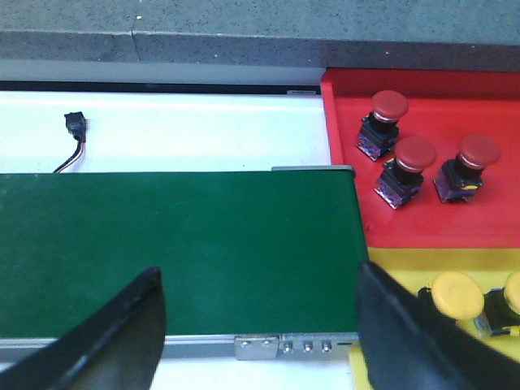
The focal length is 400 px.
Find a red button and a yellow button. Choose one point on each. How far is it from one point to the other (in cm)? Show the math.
Red button: pixel (479, 149), depth ≈ 37.6 cm
Yellow button: pixel (457, 296), depth ≈ 30.0 cm
Gap across the image ≈ 12.9 cm
Depth gap = 37.6 - 30.0 = 7.6 cm
Total distance = √(gap across the image² + depth gap²) = √(12.9² + 7.6²) = 15.0 cm
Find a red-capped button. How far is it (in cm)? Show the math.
Position in the image: (388, 103)
Opposite edges: (372, 105), (408, 105)
Span in the image = 408 - 372 = 36 px
True span ≈ 3.5 cm
Depth = focal length × true span / span in the image = 400 × 3.5 / 36 = 38.9 cm
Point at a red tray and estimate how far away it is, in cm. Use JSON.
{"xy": [453, 105], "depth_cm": 51.5}
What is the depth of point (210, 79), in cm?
51.3
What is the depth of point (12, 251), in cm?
32.1
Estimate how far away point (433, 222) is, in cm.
41.8
